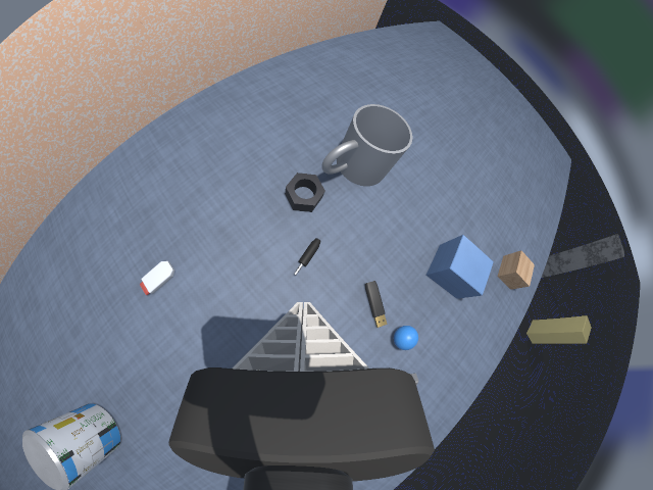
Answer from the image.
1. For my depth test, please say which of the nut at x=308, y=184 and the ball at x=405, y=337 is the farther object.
The nut.
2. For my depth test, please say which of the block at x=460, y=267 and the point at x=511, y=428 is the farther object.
The point at x=511, y=428.
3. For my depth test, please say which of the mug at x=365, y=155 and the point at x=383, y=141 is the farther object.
The point at x=383, y=141.
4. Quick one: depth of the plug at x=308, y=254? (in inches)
11 inches.
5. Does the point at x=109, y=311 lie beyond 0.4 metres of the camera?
No.
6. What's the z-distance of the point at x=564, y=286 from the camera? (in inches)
59 inches.
